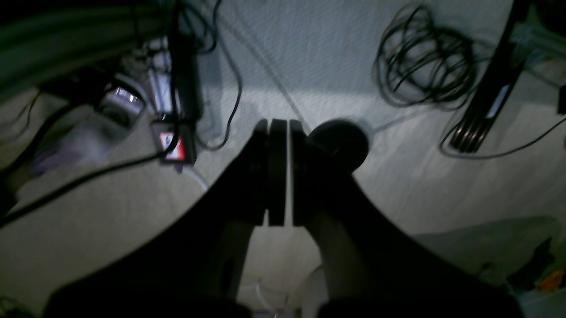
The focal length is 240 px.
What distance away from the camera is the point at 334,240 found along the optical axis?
2.75 inches
